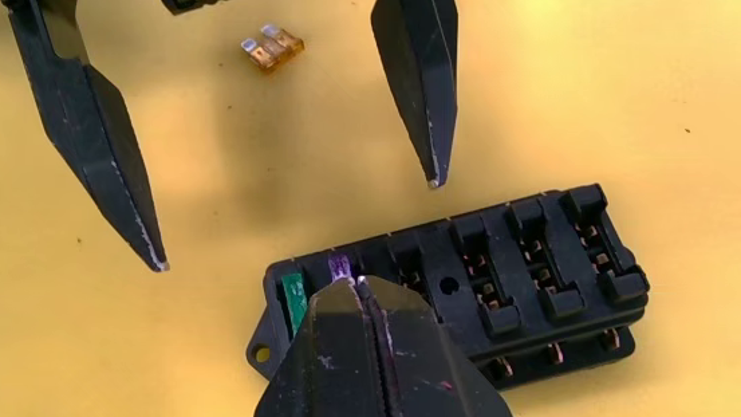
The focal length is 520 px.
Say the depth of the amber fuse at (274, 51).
~7 inches
